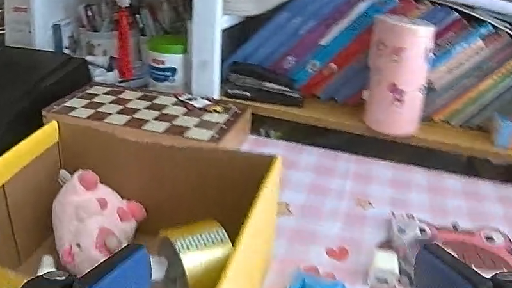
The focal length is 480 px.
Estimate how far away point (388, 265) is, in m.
0.43
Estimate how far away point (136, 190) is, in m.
0.45
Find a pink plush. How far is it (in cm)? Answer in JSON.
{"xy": [93, 221], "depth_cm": 38.9}
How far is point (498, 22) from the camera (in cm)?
65.4
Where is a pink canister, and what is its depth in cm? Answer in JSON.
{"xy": [402, 41], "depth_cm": 62.0}
